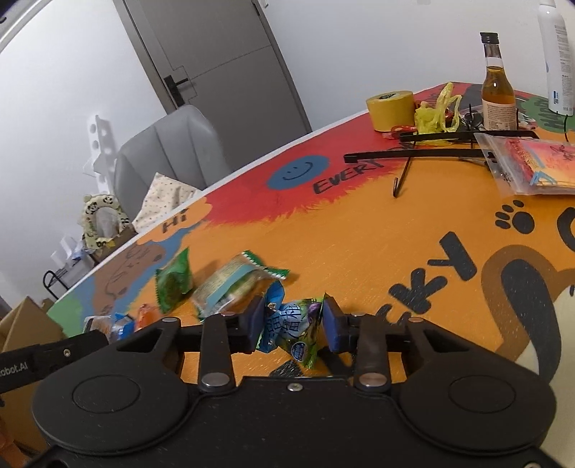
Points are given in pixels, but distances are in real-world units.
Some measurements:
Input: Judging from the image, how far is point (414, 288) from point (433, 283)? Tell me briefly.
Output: Estimated: 0.015 meters.
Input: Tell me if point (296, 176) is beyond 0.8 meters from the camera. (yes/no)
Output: no
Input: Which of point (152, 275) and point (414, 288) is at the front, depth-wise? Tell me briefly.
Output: Should be point (414, 288).
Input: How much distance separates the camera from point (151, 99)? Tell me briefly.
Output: Somewhere near 1.428 meters.
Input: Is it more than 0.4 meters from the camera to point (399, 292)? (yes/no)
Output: no
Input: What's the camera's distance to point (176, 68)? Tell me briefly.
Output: Depth: 1.389 meters.
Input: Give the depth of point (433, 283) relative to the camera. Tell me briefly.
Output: Close to 0.170 meters.
